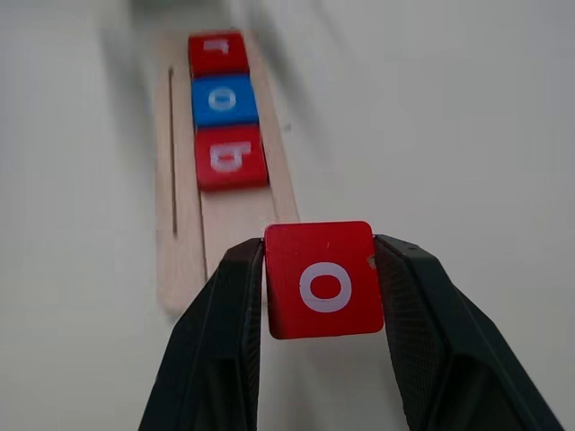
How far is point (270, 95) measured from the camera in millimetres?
197

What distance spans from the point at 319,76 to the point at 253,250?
15.5 centimetres

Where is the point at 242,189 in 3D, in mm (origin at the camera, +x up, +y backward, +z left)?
(11, -160, 19)

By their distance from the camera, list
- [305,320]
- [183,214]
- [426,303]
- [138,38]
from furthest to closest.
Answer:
[138,38] → [183,214] → [305,320] → [426,303]

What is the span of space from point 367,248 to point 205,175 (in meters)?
0.084

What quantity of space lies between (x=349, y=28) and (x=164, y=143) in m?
0.148

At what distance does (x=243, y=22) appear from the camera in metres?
0.229

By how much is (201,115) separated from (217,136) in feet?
0.042

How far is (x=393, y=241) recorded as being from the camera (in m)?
0.094

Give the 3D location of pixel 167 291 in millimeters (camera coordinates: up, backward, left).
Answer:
(-30, -140, 46)

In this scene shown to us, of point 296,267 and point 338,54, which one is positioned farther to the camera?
point 338,54

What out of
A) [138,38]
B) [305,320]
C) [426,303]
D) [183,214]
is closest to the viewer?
[426,303]

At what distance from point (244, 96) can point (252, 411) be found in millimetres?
142

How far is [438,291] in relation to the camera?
0.068 m

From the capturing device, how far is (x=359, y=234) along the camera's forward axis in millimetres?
100

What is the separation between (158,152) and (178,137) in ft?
0.039

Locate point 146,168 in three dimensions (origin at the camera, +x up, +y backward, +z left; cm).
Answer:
(2.3, -17.5, 6.8)

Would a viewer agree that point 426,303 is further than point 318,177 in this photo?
No

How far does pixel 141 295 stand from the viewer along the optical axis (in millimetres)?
148

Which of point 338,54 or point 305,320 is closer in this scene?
point 305,320

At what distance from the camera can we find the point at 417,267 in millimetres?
74

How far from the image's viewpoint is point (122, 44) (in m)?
0.213

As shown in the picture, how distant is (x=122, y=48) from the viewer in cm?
21.2
